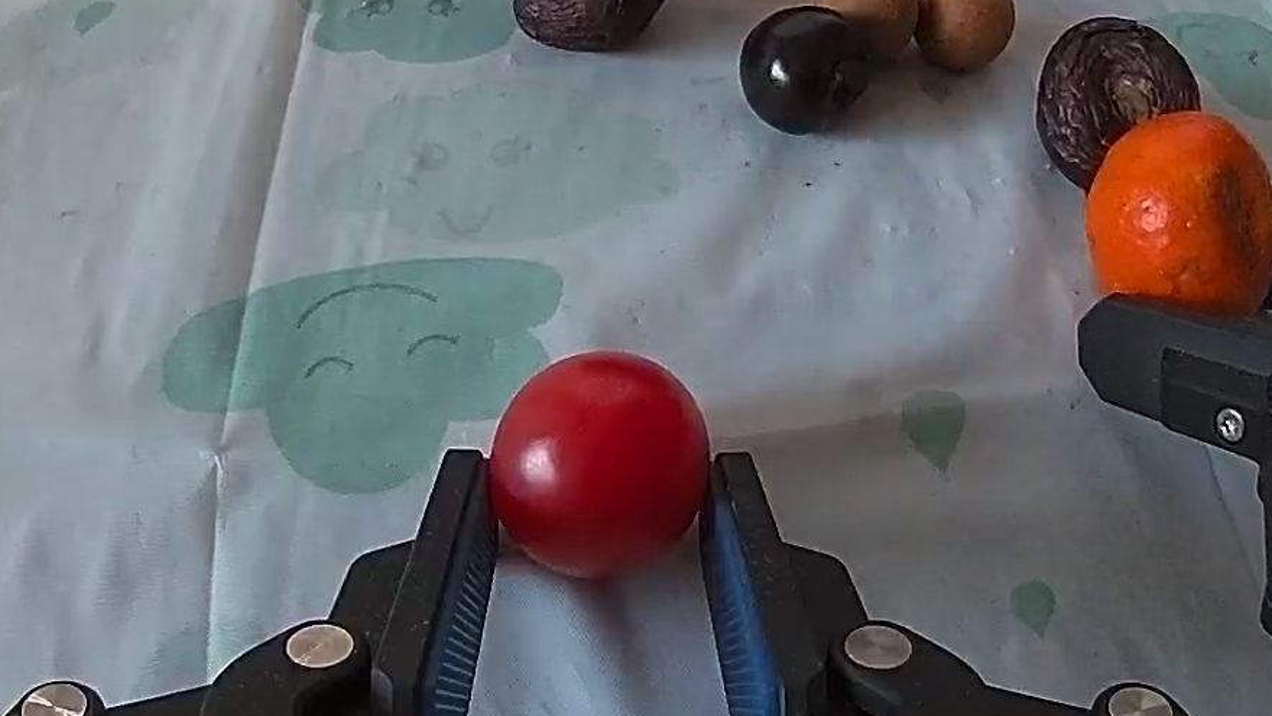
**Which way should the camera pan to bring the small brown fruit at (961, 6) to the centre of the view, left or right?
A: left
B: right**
B: right

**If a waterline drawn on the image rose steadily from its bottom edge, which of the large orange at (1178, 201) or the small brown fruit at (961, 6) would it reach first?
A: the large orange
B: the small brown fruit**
A: the large orange

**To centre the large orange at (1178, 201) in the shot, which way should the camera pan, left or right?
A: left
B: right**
B: right

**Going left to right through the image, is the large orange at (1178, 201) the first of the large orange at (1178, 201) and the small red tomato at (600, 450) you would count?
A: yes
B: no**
B: no

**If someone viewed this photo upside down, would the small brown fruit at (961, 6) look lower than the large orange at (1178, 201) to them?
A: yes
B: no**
A: yes

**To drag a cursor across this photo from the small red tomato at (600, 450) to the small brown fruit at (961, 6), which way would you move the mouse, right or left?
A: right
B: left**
A: right

